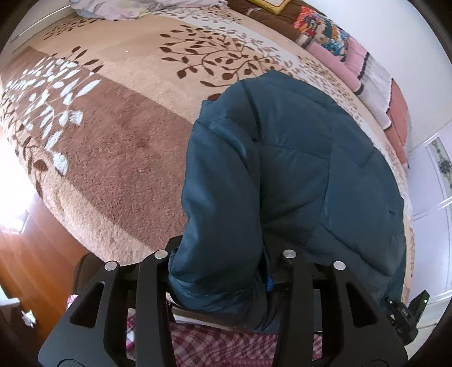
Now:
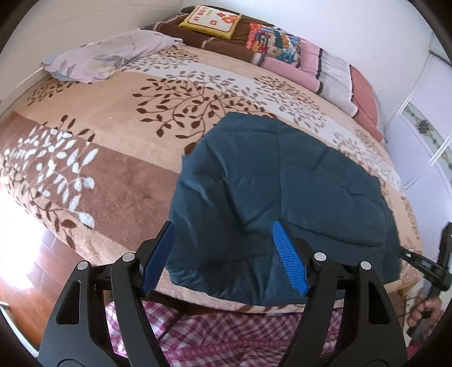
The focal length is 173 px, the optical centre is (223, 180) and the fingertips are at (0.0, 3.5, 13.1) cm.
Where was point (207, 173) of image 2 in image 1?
[244, 126]
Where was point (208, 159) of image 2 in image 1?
[248, 106]
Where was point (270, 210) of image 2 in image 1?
[309, 205]
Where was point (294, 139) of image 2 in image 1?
[345, 122]
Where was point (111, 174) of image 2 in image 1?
[105, 109]
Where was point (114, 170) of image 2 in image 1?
[110, 105]
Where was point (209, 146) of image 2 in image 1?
[249, 90]
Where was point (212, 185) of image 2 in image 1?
[249, 143]
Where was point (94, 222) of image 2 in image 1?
[67, 168]
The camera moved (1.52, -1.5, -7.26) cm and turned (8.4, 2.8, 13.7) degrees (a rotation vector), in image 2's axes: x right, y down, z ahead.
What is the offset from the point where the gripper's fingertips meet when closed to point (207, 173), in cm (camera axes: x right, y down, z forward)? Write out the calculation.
In image 1: (244, 126)
Lens distortion: too large to triangulate
Estimated depth ≈ 19.7 cm
Right of the camera ≈ -1.7 cm
Down from the camera ≈ -0.7 cm
From the fingertips = (right, down, depth) − fingertips = (-1.7, -0.7, 19.7) − (0.0, 3.5, 13.1) = (-1.7, -4.2, 6.6) cm
Between the fingers? no
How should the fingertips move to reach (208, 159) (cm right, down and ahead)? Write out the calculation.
In image 1: (248, 106)
Lens distortion: too large to triangulate
Estimated depth ≈ 21.1 cm
Right of the camera = (x − centre x) × depth ÷ focal length = (208 − 223) × 21.1 ÷ 173 = -1.8 cm
Down from the camera = (y − centre y) × depth ÷ focal length = (159 − 180) × 21.1 ÷ 173 = -2.6 cm
From the fingertips = (right, down, depth) − fingertips = (-1.8, -2.6, 21.1) − (0.0, 3.5, 13.1) = (-1.8, -6.1, 8.0) cm
Between the fingers? no
